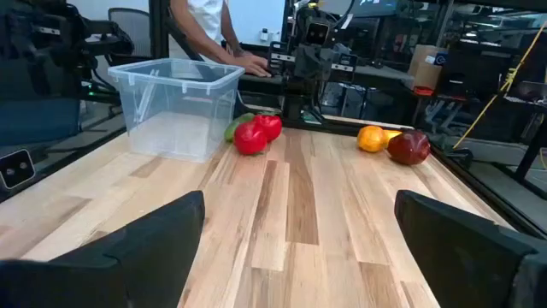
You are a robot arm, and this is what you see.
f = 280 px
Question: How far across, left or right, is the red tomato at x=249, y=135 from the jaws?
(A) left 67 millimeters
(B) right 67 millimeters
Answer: (A)

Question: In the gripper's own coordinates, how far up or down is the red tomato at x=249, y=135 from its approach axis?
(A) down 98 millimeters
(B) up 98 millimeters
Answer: (A)

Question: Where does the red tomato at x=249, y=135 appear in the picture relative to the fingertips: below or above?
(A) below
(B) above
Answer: (B)

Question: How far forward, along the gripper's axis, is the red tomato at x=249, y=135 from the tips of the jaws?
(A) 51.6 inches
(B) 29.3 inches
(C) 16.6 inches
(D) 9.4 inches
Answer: (C)

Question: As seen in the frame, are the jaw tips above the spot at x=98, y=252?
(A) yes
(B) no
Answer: (A)

